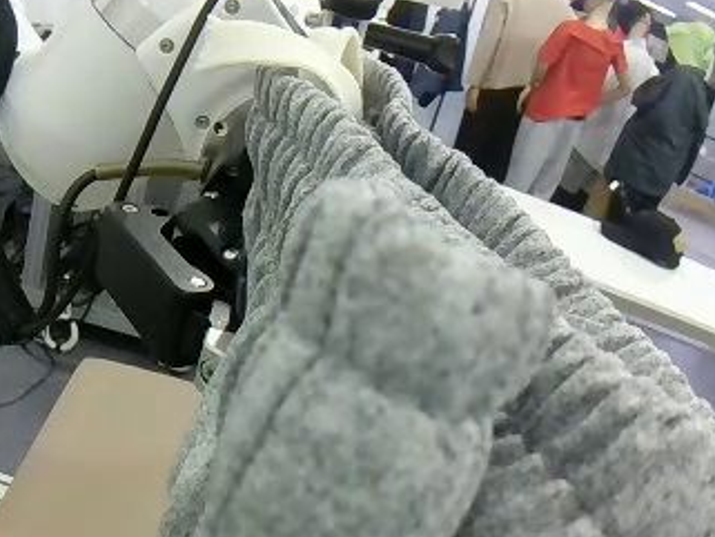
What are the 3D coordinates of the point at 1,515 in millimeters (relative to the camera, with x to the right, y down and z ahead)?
(-290, 199, 593)

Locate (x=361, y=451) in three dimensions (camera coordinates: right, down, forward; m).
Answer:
(0.000, 0.014, 0.062)

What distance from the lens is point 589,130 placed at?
4.09 metres

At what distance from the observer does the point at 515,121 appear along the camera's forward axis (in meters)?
4.15

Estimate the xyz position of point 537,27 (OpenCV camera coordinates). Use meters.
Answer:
(0.932, -1.223, 3.931)

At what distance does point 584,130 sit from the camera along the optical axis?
13.400ft

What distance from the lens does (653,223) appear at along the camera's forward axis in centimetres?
210.4

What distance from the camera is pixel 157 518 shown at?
661 mm

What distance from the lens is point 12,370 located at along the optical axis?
2.20 m

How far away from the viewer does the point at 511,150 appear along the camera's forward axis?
416.9cm

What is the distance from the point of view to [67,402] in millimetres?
768

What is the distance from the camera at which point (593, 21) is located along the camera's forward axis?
145.74 inches
